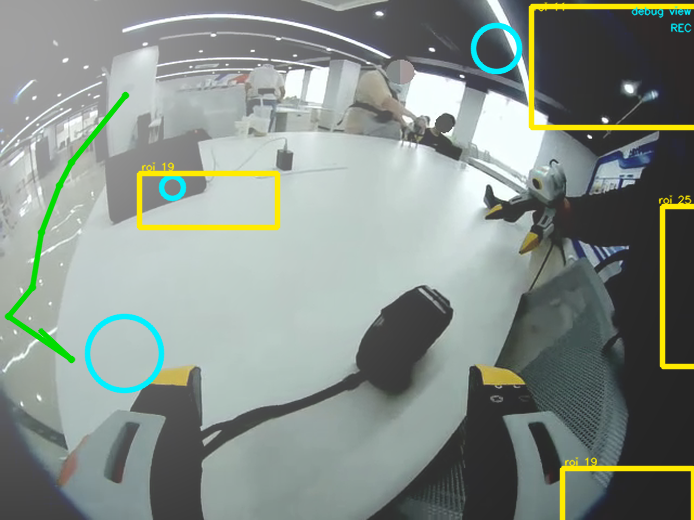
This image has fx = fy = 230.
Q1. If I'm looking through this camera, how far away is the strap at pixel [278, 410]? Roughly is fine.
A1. 16 cm

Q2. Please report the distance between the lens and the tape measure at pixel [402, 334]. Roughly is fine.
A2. 16 cm

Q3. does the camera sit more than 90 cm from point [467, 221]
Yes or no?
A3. No

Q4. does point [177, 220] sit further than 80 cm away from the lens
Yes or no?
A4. No

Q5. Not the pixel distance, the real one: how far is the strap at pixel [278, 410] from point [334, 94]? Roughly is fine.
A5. 671 cm

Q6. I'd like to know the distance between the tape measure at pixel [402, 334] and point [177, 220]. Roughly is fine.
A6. 40 cm

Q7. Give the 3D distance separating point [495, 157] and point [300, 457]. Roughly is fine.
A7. 540 cm

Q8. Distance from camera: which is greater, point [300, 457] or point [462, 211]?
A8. Point [462, 211]

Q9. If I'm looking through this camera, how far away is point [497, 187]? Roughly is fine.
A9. 117 cm

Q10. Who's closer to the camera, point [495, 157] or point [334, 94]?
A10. Point [495, 157]

